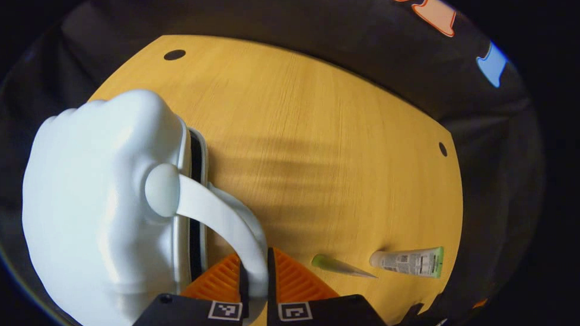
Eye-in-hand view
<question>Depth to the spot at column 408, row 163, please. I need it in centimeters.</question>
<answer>34 cm from the camera.</answer>
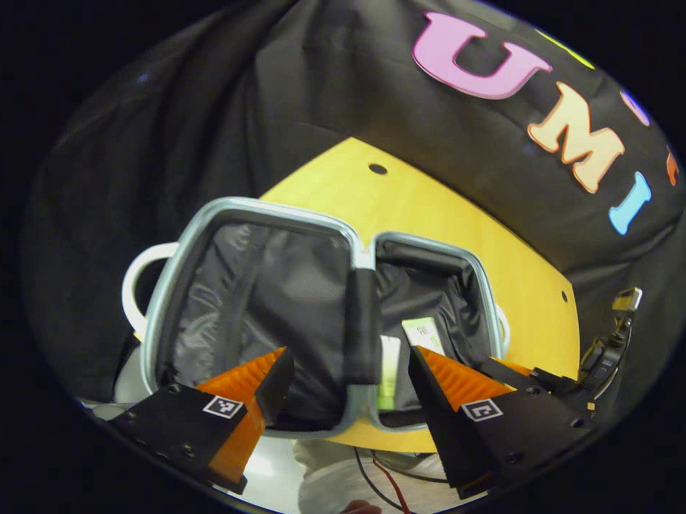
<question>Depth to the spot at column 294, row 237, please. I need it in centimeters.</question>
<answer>31 cm from the camera.</answer>
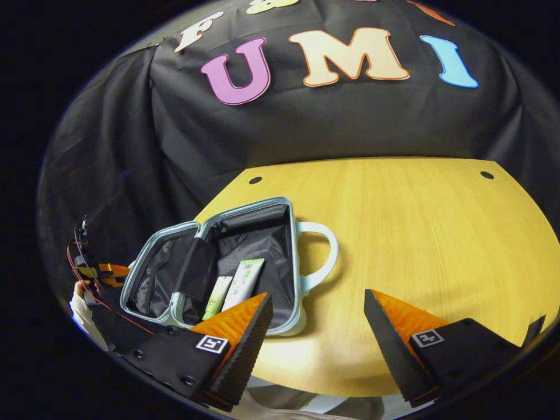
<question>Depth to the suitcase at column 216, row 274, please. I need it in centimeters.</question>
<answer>36 cm from the camera.</answer>
